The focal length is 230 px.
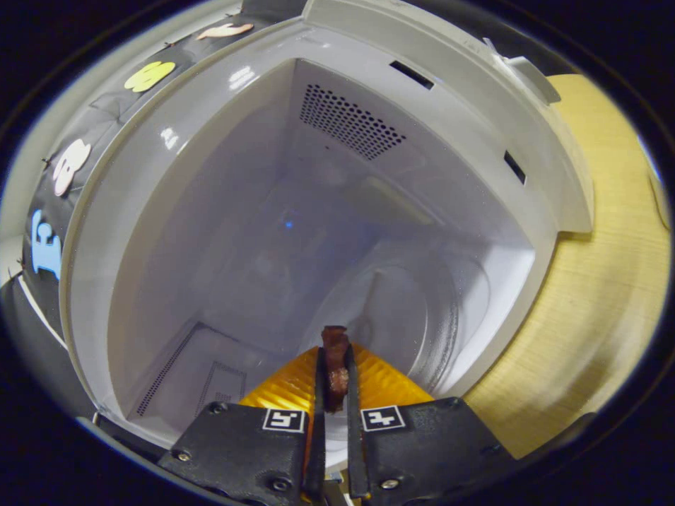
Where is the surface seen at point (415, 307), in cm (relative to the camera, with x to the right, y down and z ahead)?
(7.1, 5.5, 18.9)

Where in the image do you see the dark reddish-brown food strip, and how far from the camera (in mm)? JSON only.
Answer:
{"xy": [334, 352], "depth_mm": 118}

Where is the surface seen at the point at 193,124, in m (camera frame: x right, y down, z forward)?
(-0.063, -0.066, 0.069)

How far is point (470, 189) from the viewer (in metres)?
0.108

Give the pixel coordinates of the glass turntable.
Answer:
(408, 316)

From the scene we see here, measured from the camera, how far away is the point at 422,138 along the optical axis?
93mm

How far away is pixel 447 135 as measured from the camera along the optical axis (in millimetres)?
84

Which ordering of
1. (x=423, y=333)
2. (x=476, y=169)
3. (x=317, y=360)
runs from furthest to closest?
(x=423, y=333) → (x=317, y=360) → (x=476, y=169)

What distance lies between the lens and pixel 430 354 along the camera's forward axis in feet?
0.477

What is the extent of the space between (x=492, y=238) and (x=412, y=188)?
75mm

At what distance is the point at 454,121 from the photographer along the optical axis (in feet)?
0.265

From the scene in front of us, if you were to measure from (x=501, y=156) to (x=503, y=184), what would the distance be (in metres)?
0.018

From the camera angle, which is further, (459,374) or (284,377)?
(459,374)

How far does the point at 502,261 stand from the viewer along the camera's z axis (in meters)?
0.134

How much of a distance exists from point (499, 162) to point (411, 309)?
0.154 meters

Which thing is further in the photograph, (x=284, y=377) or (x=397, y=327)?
(x=397, y=327)

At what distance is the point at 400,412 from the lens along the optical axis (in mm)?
58

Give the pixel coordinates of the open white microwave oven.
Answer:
(104,232)

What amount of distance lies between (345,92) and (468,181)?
8.3 cm

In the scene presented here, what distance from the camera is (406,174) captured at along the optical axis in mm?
137
